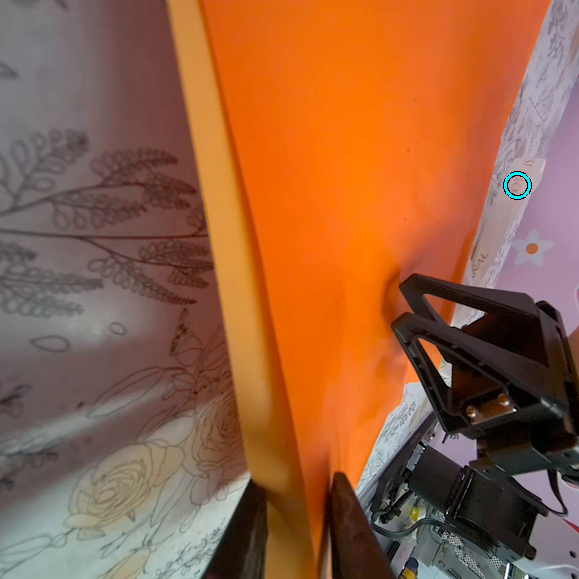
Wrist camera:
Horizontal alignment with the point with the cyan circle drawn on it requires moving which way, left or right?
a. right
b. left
a.

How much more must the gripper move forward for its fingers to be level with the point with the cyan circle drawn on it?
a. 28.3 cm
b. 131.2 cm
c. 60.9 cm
a.

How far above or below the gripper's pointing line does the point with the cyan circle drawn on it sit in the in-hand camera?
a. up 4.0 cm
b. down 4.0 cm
a.

